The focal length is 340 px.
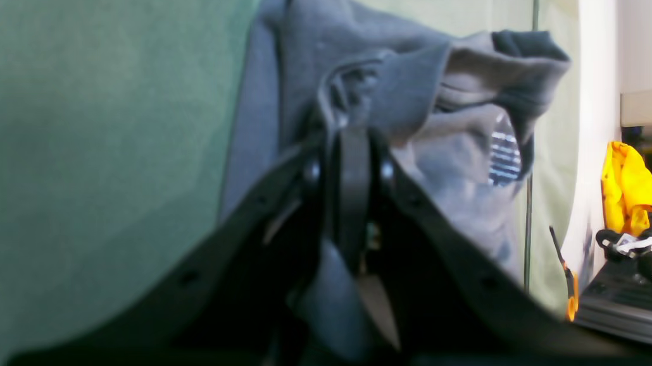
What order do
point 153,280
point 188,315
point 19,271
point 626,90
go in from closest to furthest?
point 188,315, point 19,271, point 153,280, point 626,90

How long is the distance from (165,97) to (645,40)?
1587mm

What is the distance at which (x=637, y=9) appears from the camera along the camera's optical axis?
1.091m

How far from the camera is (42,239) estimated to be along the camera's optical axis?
9.2cm

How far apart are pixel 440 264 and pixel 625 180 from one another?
3.549ft

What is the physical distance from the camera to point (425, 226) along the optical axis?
3.08 inches

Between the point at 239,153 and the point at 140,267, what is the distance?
4.9cm

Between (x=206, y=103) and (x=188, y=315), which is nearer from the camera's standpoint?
(x=188, y=315)

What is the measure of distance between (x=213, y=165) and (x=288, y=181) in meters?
0.043

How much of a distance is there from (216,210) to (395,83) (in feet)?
0.266

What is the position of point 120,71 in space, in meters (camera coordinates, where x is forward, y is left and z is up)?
(0.102, 0.060, 0.033)

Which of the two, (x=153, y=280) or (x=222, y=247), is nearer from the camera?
(x=222, y=247)

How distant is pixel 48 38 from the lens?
0.295 feet

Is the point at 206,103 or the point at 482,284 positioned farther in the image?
the point at 206,103

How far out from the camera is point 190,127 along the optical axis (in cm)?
11.8

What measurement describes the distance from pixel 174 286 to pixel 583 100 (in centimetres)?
71.4

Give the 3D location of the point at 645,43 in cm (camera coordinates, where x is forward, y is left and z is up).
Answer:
(110.9, -109.8, 47.8)

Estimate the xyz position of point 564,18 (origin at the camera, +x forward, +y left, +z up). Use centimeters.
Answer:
(46.6, -34.0, 23.5)

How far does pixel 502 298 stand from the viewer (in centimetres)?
6.0

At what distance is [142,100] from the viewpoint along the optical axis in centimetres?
10.7

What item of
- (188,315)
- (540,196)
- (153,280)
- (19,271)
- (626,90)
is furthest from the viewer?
(626,90)

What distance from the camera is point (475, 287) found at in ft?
0.207

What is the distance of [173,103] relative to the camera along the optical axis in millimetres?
113
